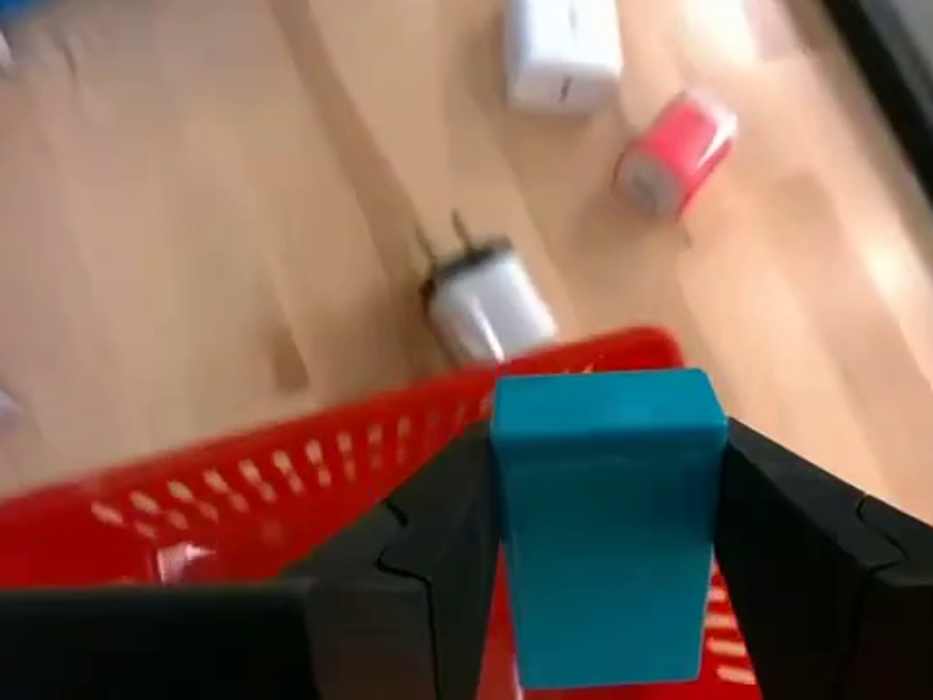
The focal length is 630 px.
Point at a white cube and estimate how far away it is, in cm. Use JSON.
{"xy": [564, 45], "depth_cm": 21.7}
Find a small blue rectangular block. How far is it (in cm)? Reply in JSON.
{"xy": [607, 438], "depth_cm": 9.4}
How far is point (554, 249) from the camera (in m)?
0.228
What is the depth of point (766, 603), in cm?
8.0
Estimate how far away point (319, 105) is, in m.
0.217
